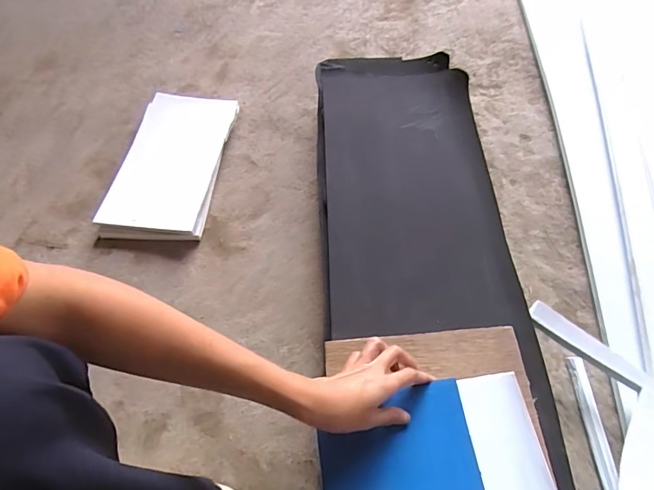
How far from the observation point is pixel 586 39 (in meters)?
0.874

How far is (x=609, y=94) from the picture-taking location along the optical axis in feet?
2.577

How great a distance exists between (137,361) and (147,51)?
79.0 cm

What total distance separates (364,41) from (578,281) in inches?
25.31

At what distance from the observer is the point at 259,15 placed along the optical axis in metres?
1.000

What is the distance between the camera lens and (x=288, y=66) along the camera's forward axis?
89.9 centimetres

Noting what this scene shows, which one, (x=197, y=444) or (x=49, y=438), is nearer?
(x=49, y=438)

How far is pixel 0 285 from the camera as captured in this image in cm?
25.9

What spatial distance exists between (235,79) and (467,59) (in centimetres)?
47.1

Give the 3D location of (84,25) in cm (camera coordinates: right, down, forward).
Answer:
(-54.5, -49.6, 103.5)

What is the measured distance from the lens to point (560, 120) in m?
0.790

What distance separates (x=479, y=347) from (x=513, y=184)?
0.337 m

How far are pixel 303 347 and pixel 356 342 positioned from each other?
0.381 feet

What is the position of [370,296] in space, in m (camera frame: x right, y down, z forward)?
(0.059, 0.068, 0.583)

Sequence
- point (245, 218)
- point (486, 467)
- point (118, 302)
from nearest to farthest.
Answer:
point (118, 302), point (486, 467), point (245, 218)

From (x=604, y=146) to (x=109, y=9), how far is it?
1.067 metres

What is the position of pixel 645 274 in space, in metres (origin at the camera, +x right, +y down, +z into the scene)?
(0.451, 0.042, 0.591)

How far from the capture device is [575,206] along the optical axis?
695 mm

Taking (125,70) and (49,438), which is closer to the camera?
(49,438)

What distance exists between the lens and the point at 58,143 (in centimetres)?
80.2

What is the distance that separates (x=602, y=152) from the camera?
724 millimetres

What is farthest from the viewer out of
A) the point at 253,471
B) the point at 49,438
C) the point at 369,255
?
the point at 369,255

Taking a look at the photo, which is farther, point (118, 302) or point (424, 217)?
point (424, 217)
